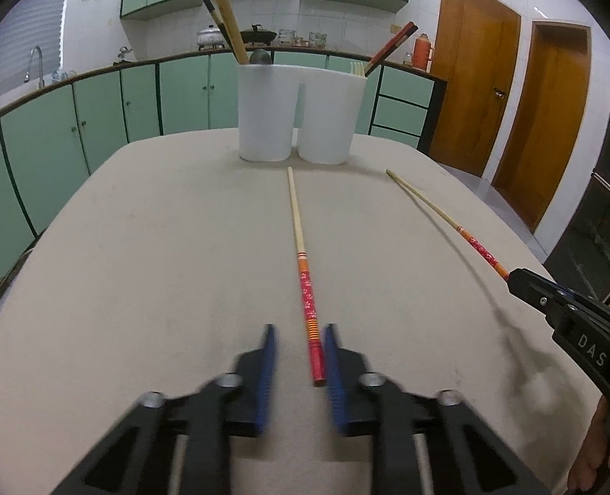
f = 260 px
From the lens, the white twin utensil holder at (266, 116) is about 10.4 inches away.
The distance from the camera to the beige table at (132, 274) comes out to 5.8 inches.
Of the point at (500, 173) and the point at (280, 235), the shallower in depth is the point at (280, 235).
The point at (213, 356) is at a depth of 4.5 inches.
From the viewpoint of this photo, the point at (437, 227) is 9.3 inches away.
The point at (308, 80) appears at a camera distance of 9.5 inches.
